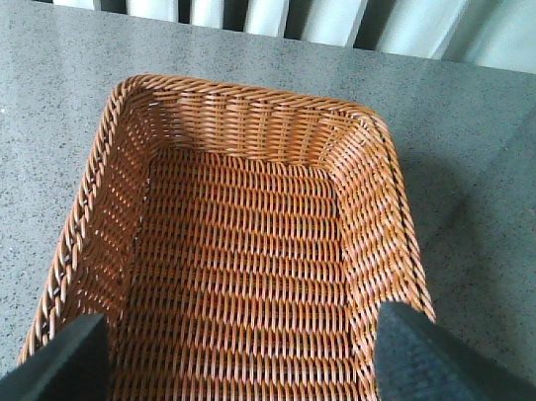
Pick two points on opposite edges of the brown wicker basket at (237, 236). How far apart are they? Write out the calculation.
True size ~ 24.4 cm
Opposite edges: (53, 262), (433, 316)
Size in the image = sqrt((433 - 53)**2 + (316 - 262)**2) = 384 px
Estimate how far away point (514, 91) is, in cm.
64.4
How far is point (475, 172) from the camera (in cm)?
52.7
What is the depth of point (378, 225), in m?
0.387
